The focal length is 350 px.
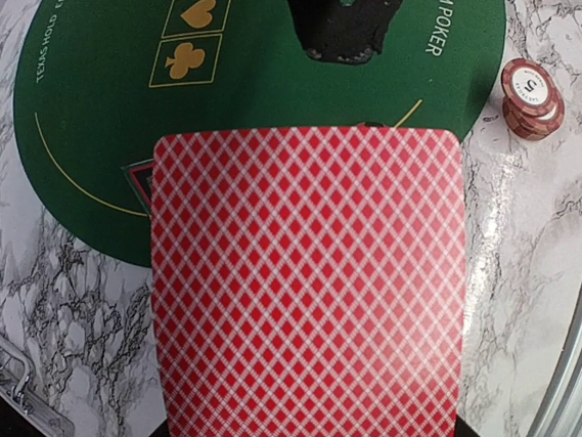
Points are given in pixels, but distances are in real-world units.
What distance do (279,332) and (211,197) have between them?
0.095 feet

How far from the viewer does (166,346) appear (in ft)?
0.21

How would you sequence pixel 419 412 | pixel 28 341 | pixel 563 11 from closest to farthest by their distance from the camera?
pixel 419 412 < pixel 563 11 < pixel 28 341

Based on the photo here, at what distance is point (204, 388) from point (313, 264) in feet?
0.11

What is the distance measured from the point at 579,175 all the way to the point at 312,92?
7.83 inches

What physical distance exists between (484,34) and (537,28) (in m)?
0.06

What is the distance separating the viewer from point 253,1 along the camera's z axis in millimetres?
233

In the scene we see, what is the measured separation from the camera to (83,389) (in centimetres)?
23.8

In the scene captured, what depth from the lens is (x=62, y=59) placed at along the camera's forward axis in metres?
0.27

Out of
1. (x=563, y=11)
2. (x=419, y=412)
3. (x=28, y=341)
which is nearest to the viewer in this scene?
(x=419, y=412)

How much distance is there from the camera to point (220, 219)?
6.5cm

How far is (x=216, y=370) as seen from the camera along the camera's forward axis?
6.3 centimetres

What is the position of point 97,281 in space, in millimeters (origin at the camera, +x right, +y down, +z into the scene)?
(-153, 48, 240)

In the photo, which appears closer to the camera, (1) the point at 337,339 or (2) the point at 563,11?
(1) the point at 337,339

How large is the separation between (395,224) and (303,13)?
0.06 m

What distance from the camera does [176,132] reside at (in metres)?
0.23

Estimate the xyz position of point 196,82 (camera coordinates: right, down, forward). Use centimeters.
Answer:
(-6.9, -10.0, 23.4)

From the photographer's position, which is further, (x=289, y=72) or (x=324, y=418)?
(x=289, y=72)

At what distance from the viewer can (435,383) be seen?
0.199 ft

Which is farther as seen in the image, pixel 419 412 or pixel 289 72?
pixel 289 72

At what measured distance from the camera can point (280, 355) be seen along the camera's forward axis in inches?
2.46

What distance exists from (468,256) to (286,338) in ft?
0.57

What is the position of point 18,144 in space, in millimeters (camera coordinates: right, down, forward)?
(-274, -77, 269)
